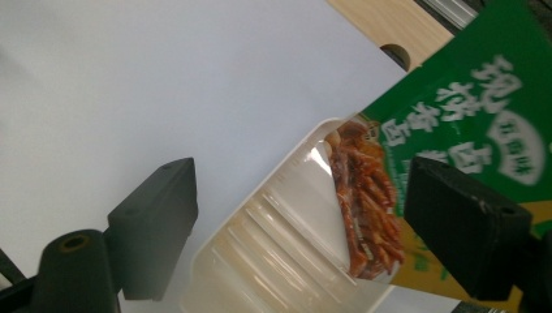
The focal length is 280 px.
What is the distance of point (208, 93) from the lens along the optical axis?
352 millimetres

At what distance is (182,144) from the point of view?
1.137 feet

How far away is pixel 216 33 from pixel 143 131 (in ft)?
0.51

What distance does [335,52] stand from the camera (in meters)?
0.35

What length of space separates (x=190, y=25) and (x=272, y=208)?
0.25m

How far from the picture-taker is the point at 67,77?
1.187 feet

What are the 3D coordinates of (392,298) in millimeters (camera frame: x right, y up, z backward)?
(132, -160, -318)

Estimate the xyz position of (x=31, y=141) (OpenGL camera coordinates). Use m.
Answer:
(-0.308, 0.019, -0.355)

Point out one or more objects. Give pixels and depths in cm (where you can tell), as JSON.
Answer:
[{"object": "packet", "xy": [456, 123]}, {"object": "tray", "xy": [274, 215], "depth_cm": 32.6}]

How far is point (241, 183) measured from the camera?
33.7 centimetres

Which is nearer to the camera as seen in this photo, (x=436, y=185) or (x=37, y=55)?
(x=436, y=185)

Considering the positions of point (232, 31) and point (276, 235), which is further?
point (232, 31)

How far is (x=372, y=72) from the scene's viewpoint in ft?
1.15

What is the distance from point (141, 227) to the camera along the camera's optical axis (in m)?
0.07

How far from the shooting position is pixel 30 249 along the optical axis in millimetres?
342

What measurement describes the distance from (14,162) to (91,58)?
0.16 metres

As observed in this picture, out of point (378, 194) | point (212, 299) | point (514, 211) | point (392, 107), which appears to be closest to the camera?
point (514, 211)

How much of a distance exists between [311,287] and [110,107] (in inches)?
12.89
